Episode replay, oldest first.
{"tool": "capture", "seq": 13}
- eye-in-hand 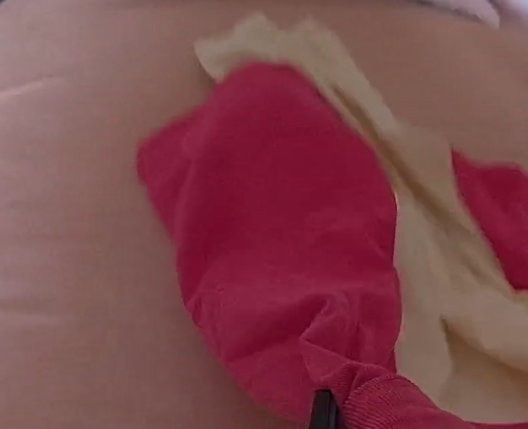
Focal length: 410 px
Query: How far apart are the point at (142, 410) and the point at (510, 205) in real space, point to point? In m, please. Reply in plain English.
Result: I'd say 0.325 m.
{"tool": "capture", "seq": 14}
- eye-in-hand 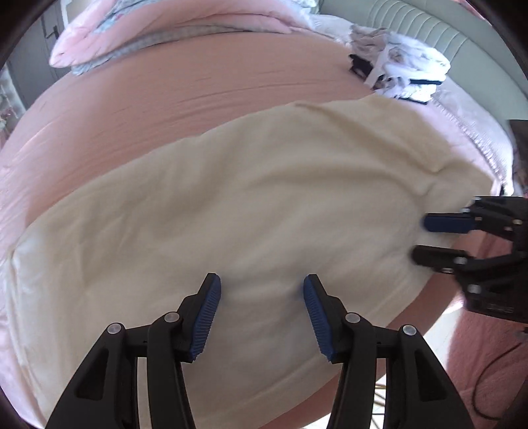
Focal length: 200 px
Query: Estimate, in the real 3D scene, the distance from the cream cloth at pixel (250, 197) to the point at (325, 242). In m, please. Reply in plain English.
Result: I'd say 0.061 m.
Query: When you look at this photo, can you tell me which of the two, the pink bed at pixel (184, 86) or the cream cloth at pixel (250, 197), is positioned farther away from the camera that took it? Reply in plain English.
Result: The pink bed lies farther out.
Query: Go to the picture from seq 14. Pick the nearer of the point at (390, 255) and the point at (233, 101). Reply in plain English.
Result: The point at (390, 255) is closer.
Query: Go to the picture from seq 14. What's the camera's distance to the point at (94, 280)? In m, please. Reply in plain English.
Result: I'd estimate 0.111 m.
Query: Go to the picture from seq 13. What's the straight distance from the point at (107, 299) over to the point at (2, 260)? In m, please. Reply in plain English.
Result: Close to 0.138 m.
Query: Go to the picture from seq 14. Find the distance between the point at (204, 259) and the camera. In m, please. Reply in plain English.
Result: It's 0.123 m away.
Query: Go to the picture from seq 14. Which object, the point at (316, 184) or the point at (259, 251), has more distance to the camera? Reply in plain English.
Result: The point at (316, 184).
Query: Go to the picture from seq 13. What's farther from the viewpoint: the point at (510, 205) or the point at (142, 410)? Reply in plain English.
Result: The point at (510, 205) sits farther back.
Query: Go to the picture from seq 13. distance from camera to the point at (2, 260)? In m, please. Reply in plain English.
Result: 0.340 m, roughly.
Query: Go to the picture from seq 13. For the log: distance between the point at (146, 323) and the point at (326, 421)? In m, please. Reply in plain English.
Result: Looks like 0.225 m.
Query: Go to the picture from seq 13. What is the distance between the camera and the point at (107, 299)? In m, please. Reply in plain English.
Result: It's about 0.305 m away.
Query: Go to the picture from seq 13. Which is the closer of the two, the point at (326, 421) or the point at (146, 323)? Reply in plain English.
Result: The point at (326, 421) is nearer the lens.
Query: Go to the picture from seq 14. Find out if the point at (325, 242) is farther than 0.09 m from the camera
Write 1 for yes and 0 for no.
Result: 1
